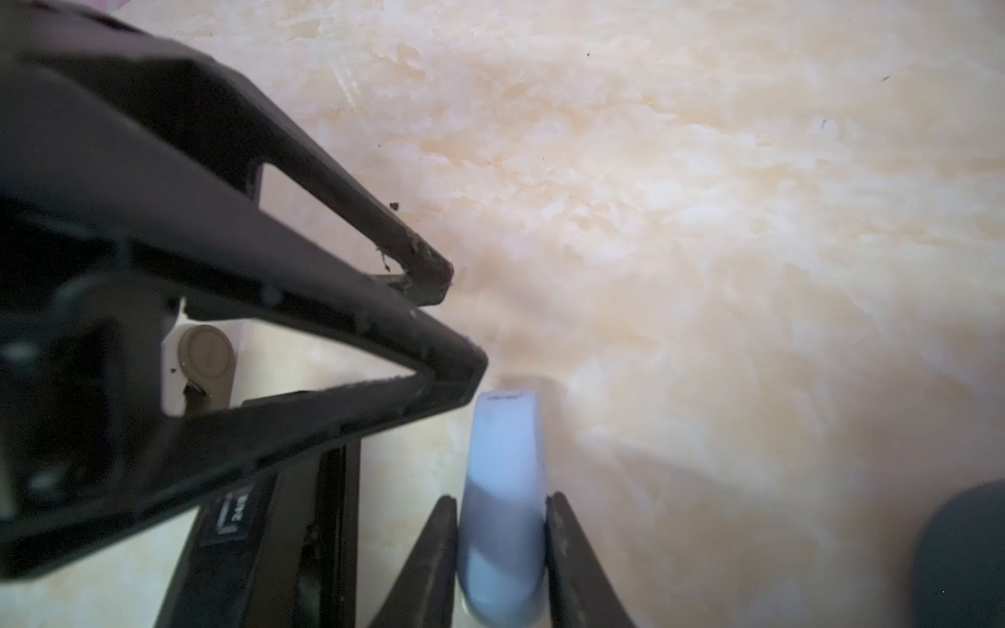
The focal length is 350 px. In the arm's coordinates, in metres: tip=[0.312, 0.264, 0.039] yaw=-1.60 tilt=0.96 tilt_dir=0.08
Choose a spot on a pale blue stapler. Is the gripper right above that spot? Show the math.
Pale blue stapler: pixel (505, 435)
Going straight down, the gripper lands at: (495, 515)
Gap right in the picture ≈ 0.002 m
Gap up in the picture ≈ 0.020 m
Picture right, in the arm's axes = (cos(yaw), sin(yaw)) = (cos(-1.60), sin(-1.60)) = (-0.029, -1.000)
Picture up, in the arm's axes = (-sin(yaw), cos(yaw)) = (1.000, -0.029)
Move = gap right · picture right + gap up · picture up = 0.002 · (-0.029, -1.000) + 0.020 · (1.000, -0.029) = (0.020, -0.003) m
Target = tip + move = (0.312, 0.264) + (0.020, -0.003) = (0.332, 0.261) m
Distance to move = √(0.020² + (-0.003)²) = 0.02022 m
Lined up (within 0.02 m)? 0.02022 ≥ 0.02, so no
